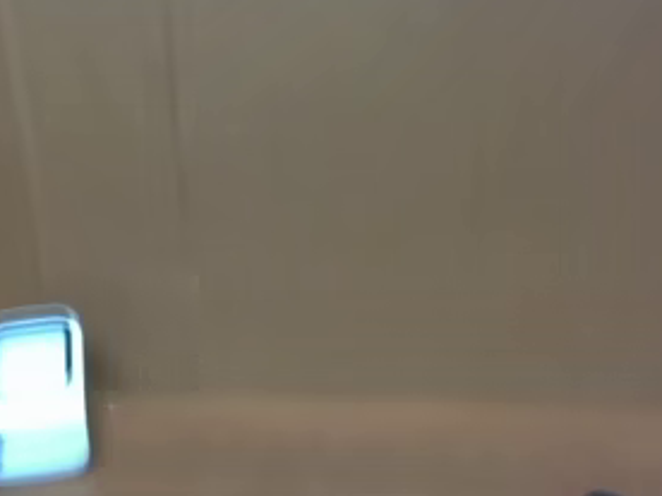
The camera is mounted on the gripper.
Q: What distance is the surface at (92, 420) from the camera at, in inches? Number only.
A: 26.9
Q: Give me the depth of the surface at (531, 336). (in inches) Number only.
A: 27.2
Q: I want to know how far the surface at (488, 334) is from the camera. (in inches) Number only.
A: 27.2
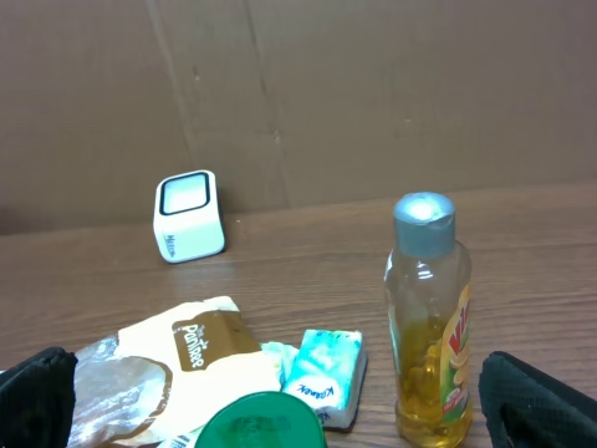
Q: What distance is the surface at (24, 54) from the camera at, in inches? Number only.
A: 24.7
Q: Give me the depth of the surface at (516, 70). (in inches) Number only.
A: 20.1
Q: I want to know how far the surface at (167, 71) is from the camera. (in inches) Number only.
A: 23.4
